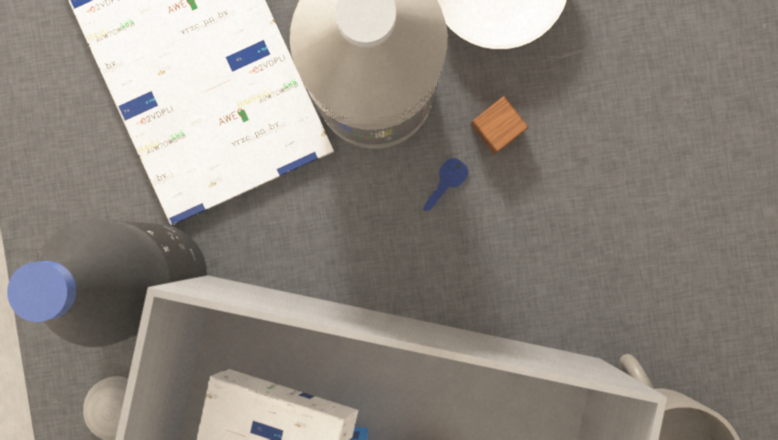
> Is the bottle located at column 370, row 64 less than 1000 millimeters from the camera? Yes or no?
yes
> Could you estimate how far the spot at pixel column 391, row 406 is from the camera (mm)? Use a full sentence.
From the lens, the spot at pixel column 391, row 406 is about 893 millimeters away.
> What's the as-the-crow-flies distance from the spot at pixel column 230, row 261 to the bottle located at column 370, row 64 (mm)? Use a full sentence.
The spot at pixel column 230, row 261 and the bottle located at column 370, row 64 sit about 316 millimeters from each other.
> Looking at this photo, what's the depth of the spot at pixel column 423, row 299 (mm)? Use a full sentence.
The z-distance from the camera to the spot at pixel column 423, row 299 is 897 millimeters.
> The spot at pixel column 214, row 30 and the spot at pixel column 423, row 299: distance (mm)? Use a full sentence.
A string stretched from the spot at pixel column 214, row 30 to the spot at pixel column 423, row 299 would measure 254 millimeters.
